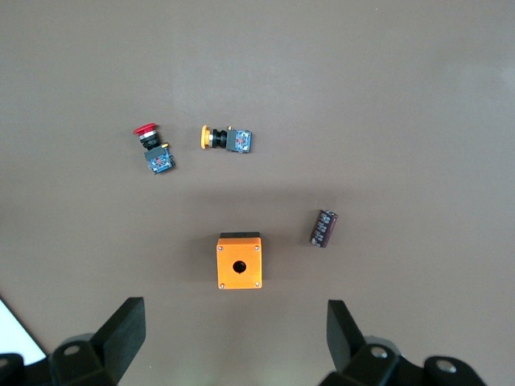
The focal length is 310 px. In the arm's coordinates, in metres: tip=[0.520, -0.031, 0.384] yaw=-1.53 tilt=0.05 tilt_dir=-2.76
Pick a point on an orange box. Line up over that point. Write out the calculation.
Orange box: at (238, 249)
Where the gripper would land: (247, 192)
Error right in the picture ≈ -0.014 m
Error up in the picture ≈ -0.084 m
Picture right, in the arm's axes = (cos(yaw), sin(yaw)) = (cos(-1.53), sin(-1.53)) = (0.041, -0.999)
Picture up, in the arm's axes = (-sin(yaw), cos(yaw)) = (0.999, 0.041)
Move = error right · picture right + error up · picture up = -0.014 · (0.041, -0.999) + (-0.084) · (0.999, 0.041) = (-0.084, 0.011) m
Target = tip + move = (0.520, -0.031) + (-0.084, 0.011) = (0.436, -0.020) m
Distance to move = √((-0.084)² + 0.011²) = 0.085 m
Already lined up (within 0.02 m)? 0.085 ≥ 0.02, so no
